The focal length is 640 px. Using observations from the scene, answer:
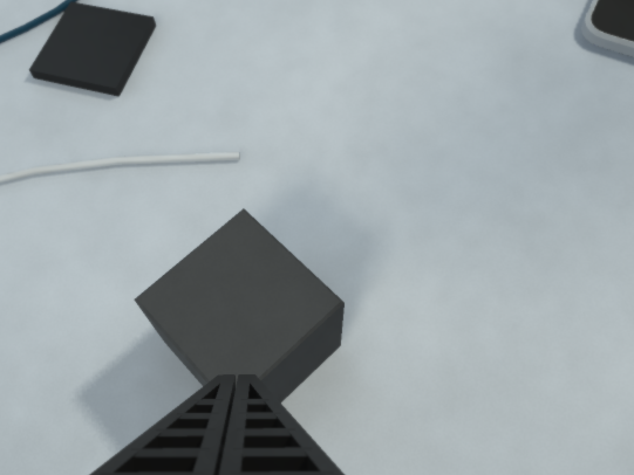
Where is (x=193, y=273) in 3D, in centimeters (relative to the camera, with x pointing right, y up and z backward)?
(-4.0, -1.2, -20.5)

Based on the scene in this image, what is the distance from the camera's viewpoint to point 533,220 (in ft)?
0.874

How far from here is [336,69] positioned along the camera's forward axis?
0.303m

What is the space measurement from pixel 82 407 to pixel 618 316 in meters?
0.201

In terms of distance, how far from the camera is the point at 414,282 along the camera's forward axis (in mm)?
255

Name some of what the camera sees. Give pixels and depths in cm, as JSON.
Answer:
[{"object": "tile", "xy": [94, 48], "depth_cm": 30.3}, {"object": "block", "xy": [245, 309], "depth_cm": 19.9}]

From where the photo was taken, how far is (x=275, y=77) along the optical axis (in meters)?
0.301

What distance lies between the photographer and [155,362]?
24.0 centimetres

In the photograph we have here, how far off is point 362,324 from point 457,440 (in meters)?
0.052

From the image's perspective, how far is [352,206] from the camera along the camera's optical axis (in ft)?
0.885

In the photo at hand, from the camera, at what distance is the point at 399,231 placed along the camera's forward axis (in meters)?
0.265

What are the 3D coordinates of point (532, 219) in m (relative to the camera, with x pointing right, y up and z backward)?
(0.086, 0.007, -0.267)

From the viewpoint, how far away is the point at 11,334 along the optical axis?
24.5 centimetres
